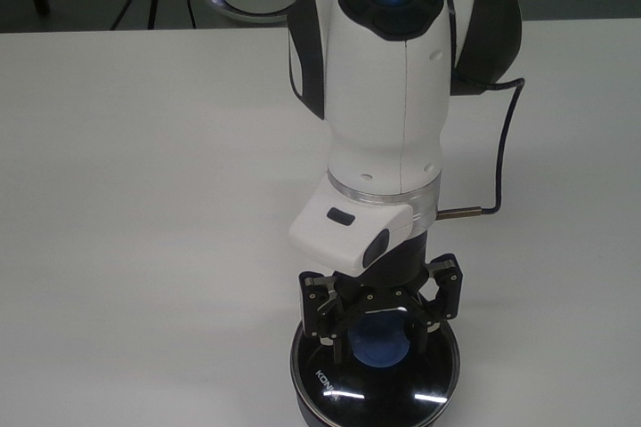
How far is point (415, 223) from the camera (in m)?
0.599
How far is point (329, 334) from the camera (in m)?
0.717
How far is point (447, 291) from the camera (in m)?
0.699
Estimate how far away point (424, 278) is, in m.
0.685
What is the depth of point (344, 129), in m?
0.545
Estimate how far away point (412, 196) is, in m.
0.578
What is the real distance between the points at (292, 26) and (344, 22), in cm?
9.9
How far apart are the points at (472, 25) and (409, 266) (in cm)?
18.7
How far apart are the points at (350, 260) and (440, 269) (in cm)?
15.0
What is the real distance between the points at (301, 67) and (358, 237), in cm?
13.2
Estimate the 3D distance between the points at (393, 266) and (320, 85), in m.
0.151
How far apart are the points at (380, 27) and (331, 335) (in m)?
0.299
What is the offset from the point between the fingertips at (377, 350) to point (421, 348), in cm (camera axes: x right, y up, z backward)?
4.1, 0.3, 1.1
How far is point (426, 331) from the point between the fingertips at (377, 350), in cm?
5.5
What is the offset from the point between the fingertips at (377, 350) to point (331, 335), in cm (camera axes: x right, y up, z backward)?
-4.5, 1.5, 4.6
